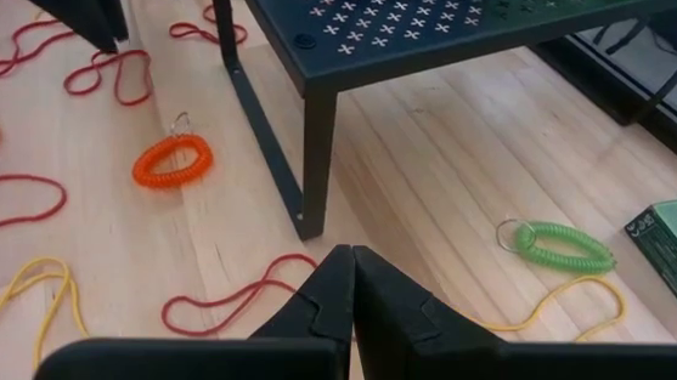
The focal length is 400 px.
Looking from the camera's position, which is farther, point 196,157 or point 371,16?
point 196,157

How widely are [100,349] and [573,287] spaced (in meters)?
0.290

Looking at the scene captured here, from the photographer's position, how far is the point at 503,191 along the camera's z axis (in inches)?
11.95

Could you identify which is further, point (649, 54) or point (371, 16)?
point (649, 54)

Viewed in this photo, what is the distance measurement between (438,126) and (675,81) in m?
0.184

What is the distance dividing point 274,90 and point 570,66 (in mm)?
290

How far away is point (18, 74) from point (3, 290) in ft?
0.717

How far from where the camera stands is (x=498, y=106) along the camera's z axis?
0.360 metres

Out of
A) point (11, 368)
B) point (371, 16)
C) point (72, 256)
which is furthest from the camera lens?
point (72, 256)

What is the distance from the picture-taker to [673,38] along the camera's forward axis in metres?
0.375

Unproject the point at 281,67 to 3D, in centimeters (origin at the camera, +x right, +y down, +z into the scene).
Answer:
(-5.4, -11.6, 37.1)

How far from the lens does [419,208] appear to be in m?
0.289

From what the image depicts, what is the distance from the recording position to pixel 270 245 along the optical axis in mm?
261

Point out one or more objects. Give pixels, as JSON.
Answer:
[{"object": "red band", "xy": [238, 299]}]

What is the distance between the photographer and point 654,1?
20.9 centimetres

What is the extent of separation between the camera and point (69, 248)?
249 millimetres

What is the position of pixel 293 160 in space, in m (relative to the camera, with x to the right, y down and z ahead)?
(-0.035, -0.023, 0.306)

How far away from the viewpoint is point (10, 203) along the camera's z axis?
0.264 m
